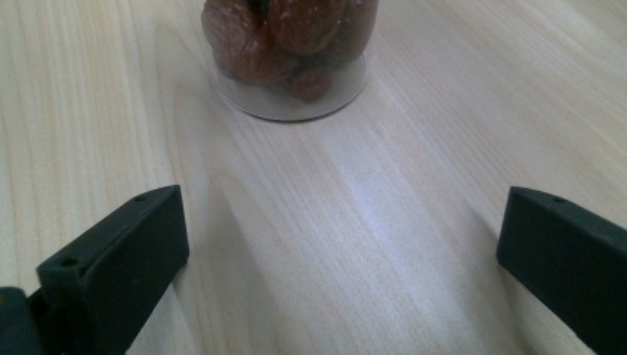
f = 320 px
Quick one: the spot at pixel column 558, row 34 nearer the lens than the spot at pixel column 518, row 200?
no

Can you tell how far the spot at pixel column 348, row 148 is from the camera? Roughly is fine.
The camera is 11 cm from the spot at pixel column 348, row 148.

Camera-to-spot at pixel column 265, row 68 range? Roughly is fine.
10 cm, roughly.

